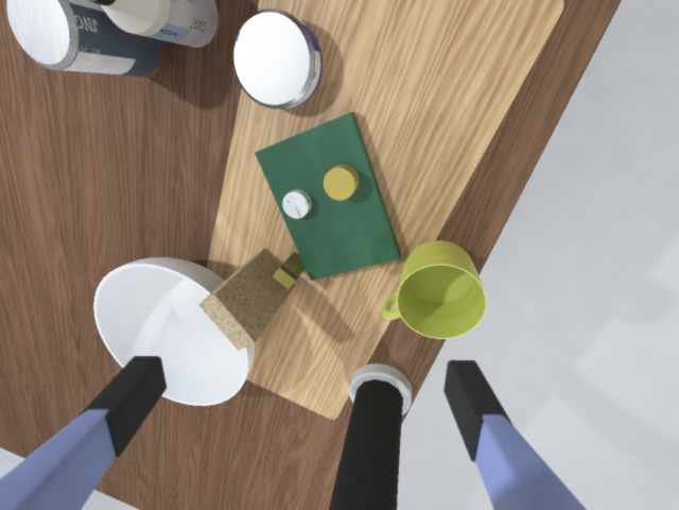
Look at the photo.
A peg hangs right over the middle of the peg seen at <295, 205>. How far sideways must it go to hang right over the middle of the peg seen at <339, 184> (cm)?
About 6.1 cm
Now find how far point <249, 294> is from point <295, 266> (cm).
About 6.7 cm
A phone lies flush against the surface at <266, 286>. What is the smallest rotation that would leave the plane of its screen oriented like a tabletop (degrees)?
About 90 deg
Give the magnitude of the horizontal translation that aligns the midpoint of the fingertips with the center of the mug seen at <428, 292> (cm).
About 12.3 cm
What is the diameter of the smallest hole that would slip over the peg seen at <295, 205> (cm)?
About 3.1 cm
